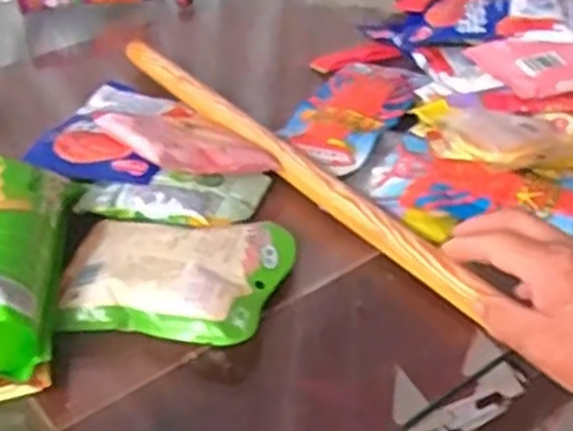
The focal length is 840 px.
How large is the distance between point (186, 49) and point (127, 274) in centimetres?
69.3

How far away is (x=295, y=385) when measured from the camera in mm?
1682

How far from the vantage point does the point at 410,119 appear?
29.00 inches

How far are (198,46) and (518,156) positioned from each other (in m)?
0.65

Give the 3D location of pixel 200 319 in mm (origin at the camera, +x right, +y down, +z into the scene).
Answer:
(-54, 65, 523)

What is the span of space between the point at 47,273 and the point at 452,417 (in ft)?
1.76

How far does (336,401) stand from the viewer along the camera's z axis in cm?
168.5

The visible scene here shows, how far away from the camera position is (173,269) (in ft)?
1.82

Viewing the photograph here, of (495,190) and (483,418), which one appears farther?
(483,418)

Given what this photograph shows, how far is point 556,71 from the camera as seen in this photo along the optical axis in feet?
2.41

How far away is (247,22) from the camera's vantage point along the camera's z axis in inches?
48.91

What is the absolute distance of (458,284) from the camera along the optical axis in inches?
21.69

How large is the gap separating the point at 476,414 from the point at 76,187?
0.51m

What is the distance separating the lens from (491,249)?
0.46m

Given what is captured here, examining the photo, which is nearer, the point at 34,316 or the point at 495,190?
the point at 34,316

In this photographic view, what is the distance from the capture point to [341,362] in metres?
1.68

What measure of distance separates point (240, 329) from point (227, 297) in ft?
0.09

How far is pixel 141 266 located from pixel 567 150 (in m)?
0.36

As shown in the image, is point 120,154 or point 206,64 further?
point 206,64

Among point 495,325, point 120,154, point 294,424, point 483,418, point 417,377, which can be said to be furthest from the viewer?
point 294,424

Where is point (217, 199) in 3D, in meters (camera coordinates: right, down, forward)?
(-0.054, -0.013, 0.654)

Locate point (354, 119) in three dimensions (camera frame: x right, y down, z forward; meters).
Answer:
(0.059, -0.084, 0.734)

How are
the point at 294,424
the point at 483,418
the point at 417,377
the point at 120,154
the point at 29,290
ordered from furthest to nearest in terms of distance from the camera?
the point at 294,424 → the point at 417,377 → the point at 483,418 → the point at 120,154 → the point at 29,290
